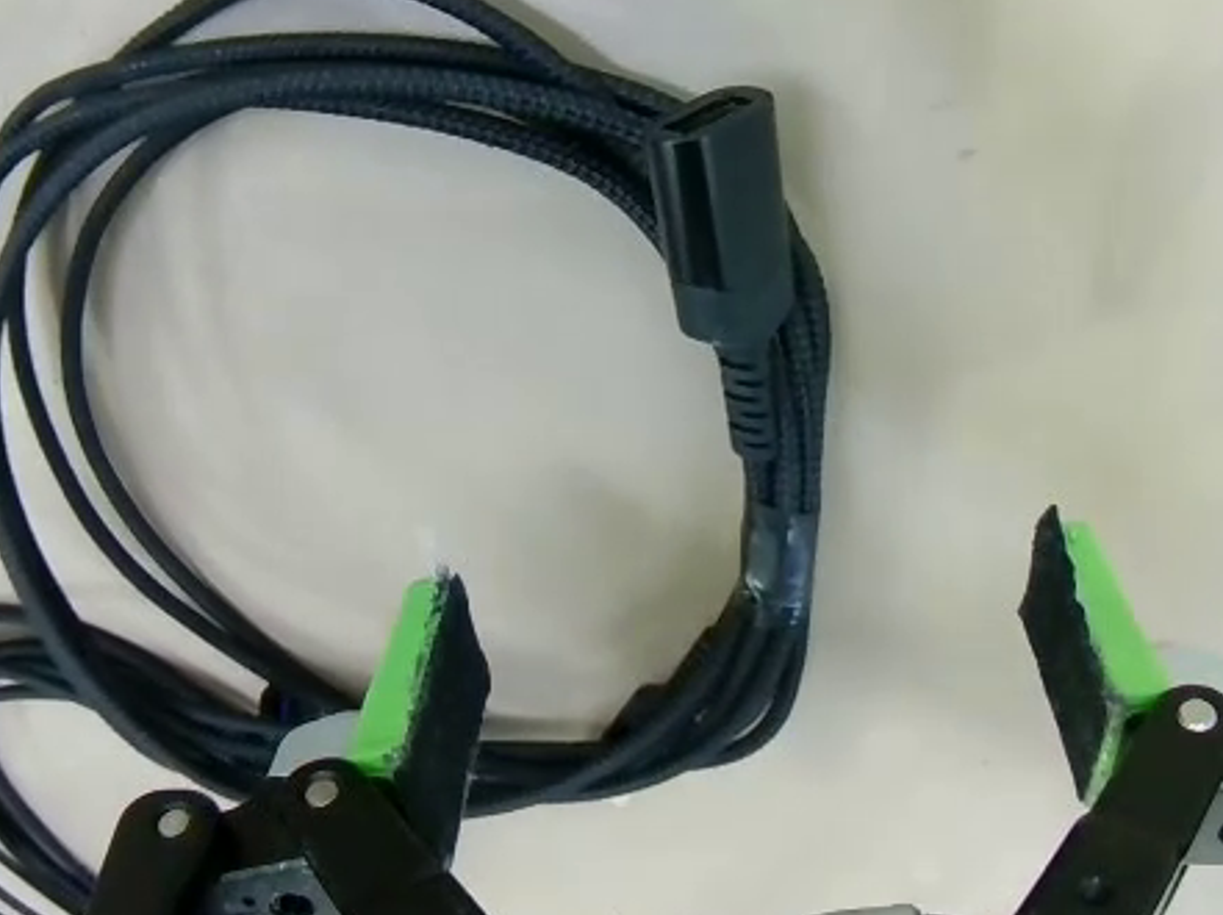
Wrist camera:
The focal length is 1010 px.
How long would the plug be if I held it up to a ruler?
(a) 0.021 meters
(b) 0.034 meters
(b)
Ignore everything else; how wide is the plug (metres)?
0.016 meters
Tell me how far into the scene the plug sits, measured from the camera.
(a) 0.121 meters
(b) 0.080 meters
(a)
